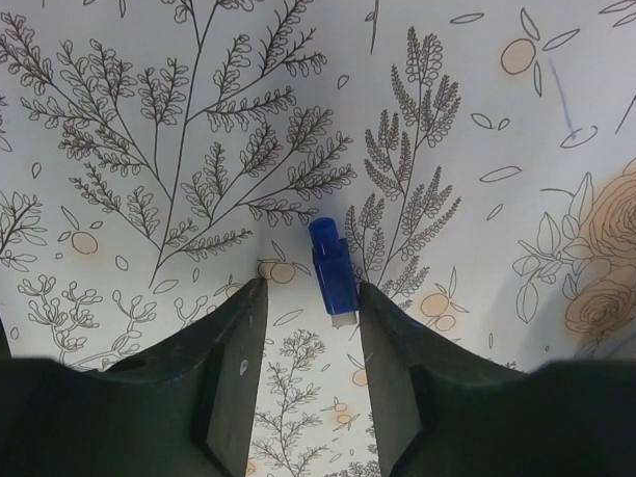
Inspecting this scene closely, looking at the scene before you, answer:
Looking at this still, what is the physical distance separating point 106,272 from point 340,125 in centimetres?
9.9

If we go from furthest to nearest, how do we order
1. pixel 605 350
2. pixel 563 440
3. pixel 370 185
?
pixel 605 350
pixel 370 185
pixel 563 440

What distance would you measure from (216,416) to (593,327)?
0.160 metres

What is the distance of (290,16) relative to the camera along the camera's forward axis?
0.349 feet

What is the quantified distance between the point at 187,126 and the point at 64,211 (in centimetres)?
5.3

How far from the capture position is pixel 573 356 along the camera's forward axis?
0.571 feet

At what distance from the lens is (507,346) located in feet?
0.559

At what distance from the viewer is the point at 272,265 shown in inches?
5.78

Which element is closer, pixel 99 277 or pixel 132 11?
pixel 132 11

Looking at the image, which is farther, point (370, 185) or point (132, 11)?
point (370, 185)

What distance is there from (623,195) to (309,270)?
0.109 metres

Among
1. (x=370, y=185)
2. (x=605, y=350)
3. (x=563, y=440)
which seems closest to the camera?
(x=563, y=440)

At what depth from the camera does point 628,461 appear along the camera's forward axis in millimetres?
29

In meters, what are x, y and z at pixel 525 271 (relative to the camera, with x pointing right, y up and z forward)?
(0.077, -0.012, 0.151)

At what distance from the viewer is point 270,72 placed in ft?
0.372

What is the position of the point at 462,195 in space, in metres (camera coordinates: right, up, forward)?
(0.048, 0.014, 0.134)

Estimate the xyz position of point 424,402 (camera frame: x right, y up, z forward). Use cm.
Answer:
(1.6, -2.4, 5.9)

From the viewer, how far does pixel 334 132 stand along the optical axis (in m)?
0.123

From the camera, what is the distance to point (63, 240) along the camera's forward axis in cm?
14.0

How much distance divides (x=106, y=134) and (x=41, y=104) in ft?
0.062

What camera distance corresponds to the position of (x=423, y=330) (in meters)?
0.097

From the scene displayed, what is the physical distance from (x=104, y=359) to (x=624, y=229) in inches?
8.14
